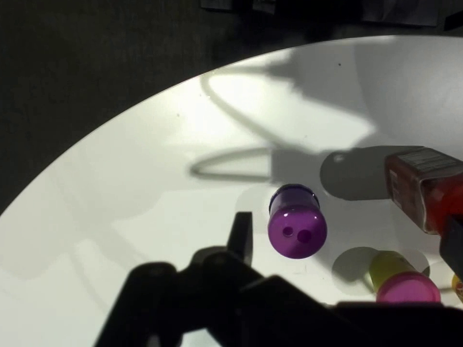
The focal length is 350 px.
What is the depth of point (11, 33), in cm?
112.9
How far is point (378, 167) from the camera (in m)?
0.312
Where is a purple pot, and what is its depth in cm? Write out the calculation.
Pixel: (296, 226)
Edge pixels: (268, 221), (325, 221)
Size in the image = 325 - 268 = 57 px
Actual size ≈ 4.1 cm
Distance from the camera = focal length × actual size / size in the image = 350 × 4.1 / 57 = 25.2 cm
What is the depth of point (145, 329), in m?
0.085
